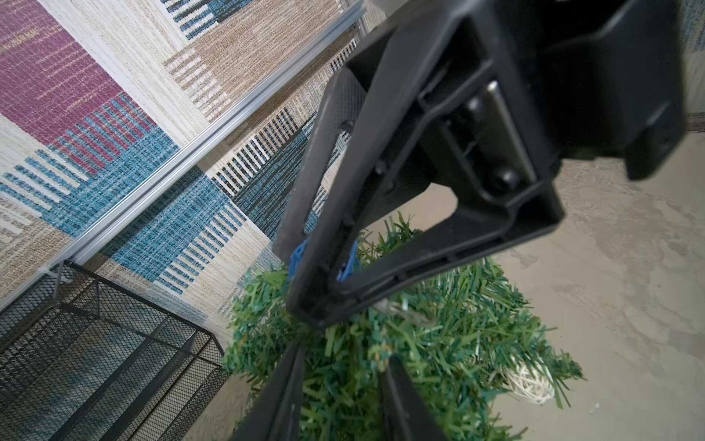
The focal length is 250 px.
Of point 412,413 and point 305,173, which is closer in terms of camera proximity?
point 412,413

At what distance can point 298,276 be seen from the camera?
0.219 feet

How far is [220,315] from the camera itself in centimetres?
58.9

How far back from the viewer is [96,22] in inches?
14.57

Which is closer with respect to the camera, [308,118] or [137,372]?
[137,372]

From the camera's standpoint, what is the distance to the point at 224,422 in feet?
1.636

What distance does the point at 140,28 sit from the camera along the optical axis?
1.334 feet

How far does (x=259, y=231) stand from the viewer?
62.6cm

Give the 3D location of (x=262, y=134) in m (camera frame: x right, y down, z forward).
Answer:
(-0.188, -0.179, 0.592)

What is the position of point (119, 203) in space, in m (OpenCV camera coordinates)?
(-0.357, -0.016, 0.399)

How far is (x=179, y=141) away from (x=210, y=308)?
350 mm

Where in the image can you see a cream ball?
(530, 382)

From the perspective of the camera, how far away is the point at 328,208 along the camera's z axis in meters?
0.064

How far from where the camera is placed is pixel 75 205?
392mm

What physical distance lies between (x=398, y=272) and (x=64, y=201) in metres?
0.545

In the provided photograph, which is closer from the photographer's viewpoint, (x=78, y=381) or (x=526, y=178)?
(x=526, y=178)

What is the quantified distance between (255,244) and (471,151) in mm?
616
